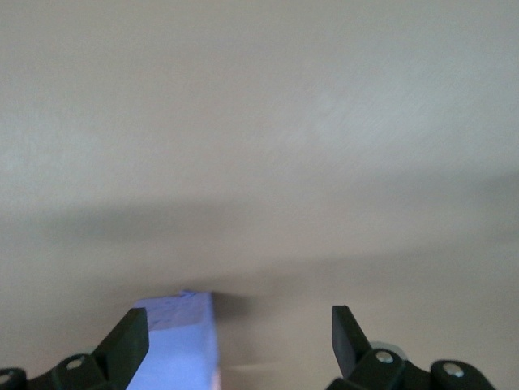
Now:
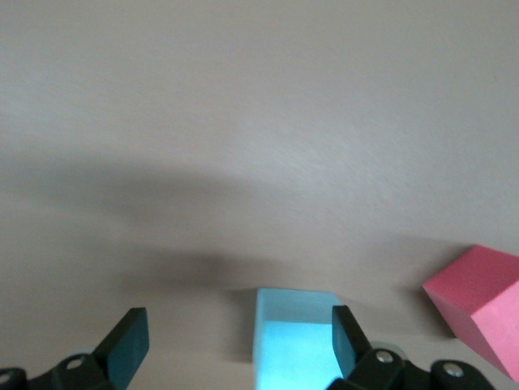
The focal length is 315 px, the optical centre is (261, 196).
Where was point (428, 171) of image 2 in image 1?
out of view
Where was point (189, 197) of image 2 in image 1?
[488, 95]
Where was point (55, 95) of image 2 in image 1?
[349, 39]
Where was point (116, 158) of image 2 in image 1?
[416, 80]
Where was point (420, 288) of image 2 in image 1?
out of view
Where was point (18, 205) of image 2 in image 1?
[343, 151]
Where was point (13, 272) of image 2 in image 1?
[354, 212]
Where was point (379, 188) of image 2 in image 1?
out of view
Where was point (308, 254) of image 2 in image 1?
out of view
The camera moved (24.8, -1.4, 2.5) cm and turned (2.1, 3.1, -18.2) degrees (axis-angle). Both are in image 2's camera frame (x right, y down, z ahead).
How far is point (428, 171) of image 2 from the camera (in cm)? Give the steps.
Same point in image 1: out of view, so can't triangulate
Depth ≈ 25.9 cm
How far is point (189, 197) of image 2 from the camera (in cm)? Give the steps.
Same point in image 1: (488, 95)
Lens distortion: small
Without the rotation = (488, 95) rotated by (-2.1, -3.1, 18.2) degrees = (479, 181)
Parallax in x = 479 - 189 = 290 px
Pixels from centre = 479 - 261 = 218 px
Depth = (focal length · move right - pixels from centre · move ahead) / parallax = (315 · 24.8 - 218 · 2.5) / 290 = (7812 - 545) / 290 = 7267 / 290 = 25.1 cm
